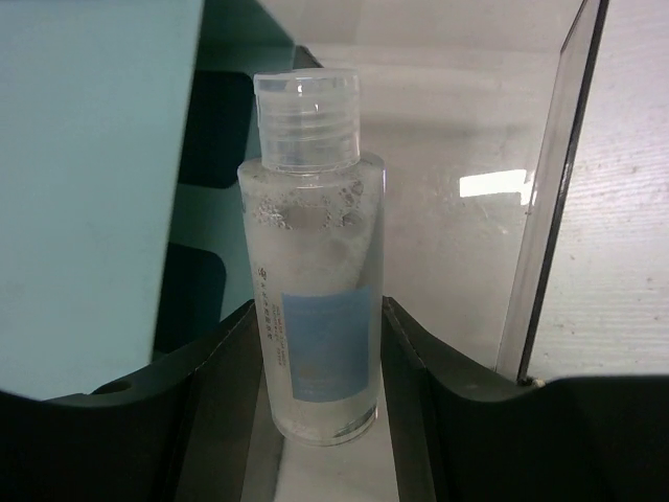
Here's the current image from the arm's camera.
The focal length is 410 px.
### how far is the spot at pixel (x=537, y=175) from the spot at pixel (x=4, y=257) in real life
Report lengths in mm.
309 millimetres.

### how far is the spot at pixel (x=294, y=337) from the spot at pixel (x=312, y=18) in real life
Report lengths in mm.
292 millimetres.

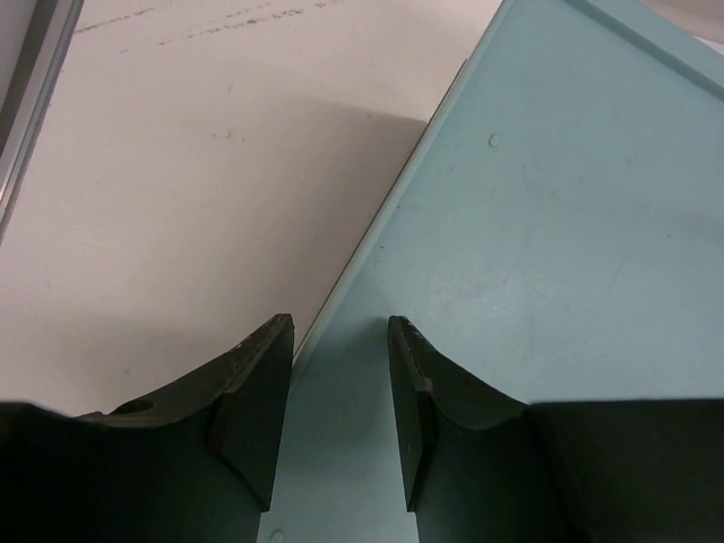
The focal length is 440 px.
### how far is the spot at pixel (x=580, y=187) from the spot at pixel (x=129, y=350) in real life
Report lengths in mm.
285 millimetres.

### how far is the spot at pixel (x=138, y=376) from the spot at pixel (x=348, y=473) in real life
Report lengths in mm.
205 millimetres.

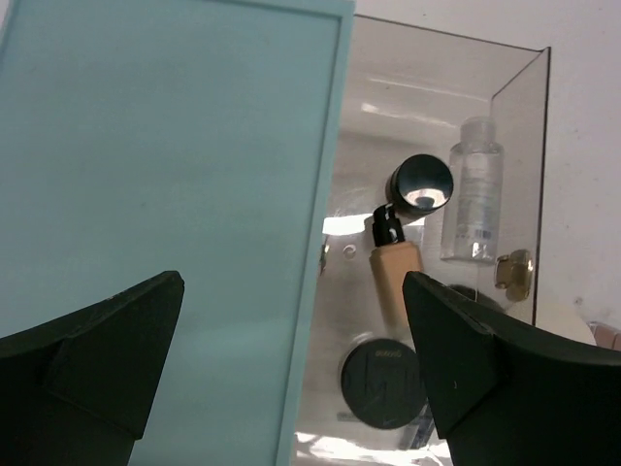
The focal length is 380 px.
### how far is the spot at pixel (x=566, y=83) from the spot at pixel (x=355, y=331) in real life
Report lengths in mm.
379 millimetres.

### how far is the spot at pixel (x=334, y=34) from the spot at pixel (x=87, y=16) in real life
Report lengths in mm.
168 millimetres.

